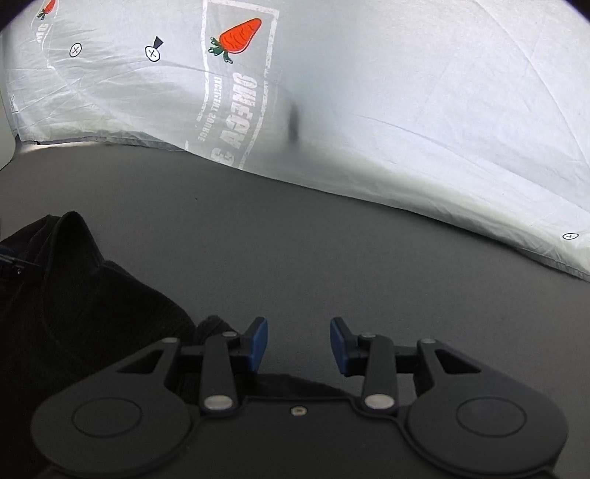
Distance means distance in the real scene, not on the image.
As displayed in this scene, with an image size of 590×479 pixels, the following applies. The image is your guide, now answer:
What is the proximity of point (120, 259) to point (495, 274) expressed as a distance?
379mm

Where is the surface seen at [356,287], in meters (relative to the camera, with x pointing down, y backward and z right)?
(0.027, -0.222, 0.045)

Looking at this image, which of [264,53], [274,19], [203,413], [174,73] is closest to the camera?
[203,413]

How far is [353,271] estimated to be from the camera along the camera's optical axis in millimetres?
233

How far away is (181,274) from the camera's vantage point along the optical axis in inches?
8.40

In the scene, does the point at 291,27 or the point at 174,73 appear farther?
the point at 174,73

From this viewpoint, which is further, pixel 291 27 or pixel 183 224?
pixel 183 224

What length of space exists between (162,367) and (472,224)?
0.334 meters

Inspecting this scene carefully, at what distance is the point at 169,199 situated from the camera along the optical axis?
0.900 feet

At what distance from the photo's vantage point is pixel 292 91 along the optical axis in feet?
0.775

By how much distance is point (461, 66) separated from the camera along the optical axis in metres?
0.155

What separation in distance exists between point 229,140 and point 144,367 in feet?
0.968

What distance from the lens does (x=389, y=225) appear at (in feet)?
0.913

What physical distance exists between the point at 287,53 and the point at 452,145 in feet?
0.578

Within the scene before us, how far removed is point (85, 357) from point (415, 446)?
0.214 m

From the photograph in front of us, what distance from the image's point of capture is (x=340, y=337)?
10.6cm

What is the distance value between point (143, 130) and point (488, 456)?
466 mm

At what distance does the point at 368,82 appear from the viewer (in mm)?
201

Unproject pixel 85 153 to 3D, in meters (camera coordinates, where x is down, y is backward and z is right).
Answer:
(-0.175, -0.345, -0.372)

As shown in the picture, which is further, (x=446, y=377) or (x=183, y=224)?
(x=183, y=224)

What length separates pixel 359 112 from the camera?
9.14 inches

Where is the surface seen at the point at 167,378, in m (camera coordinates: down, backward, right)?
(0.034, -0.065, -0.037)

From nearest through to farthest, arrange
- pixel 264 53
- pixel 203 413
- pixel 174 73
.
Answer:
pixel 203 413 < pixel 264 53 < pixel 174 73
